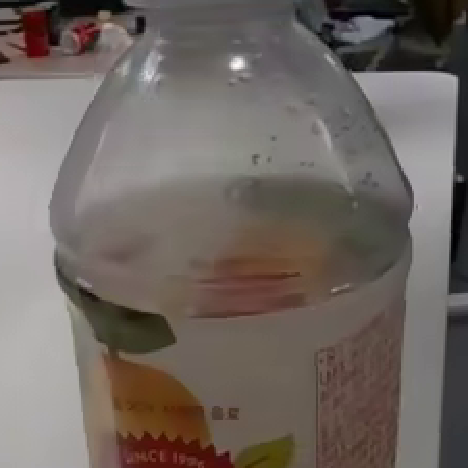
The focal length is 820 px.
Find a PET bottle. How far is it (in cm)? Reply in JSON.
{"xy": [236, 342], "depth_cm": 13.7}
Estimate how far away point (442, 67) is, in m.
4.732
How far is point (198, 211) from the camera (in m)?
0.132
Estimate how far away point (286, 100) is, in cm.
13.2
